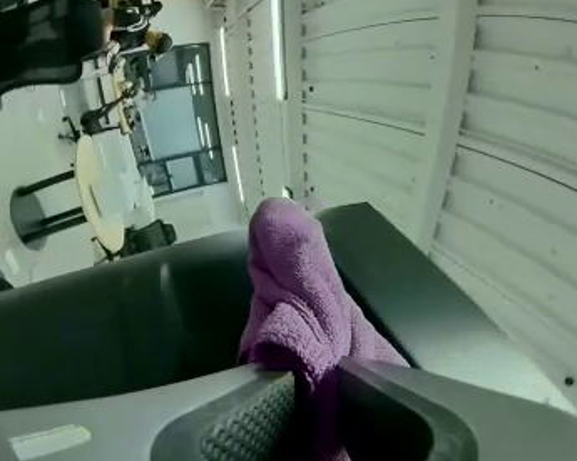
**Question:** Could you estimate how far pixel (199, 286) is from the camera?
**Answer:** About 167 mm.

**Question:** What's the z-distance of pixel (315, 197) from the camera?
**Answer:** About 3110 mm.

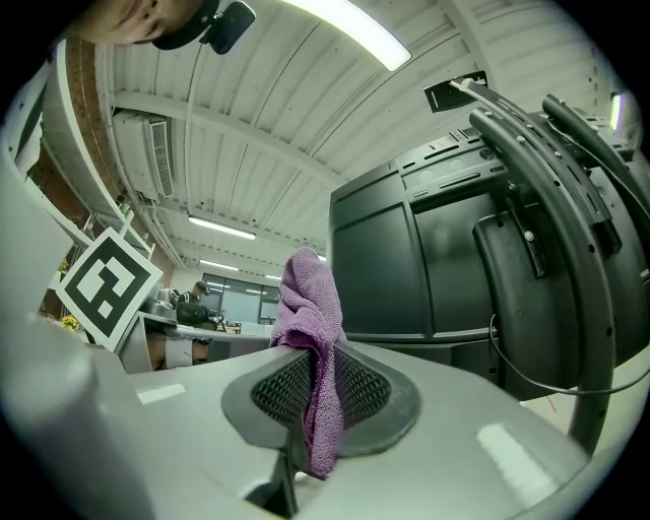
**Question:** Could you estimate how far pixel (371, 153) is from the camera?
**Answer:** About 1558 mm.

**Question:** What's the z-distance of pixel (429, 159) from the camera?
**Answer:** About 347 mm.

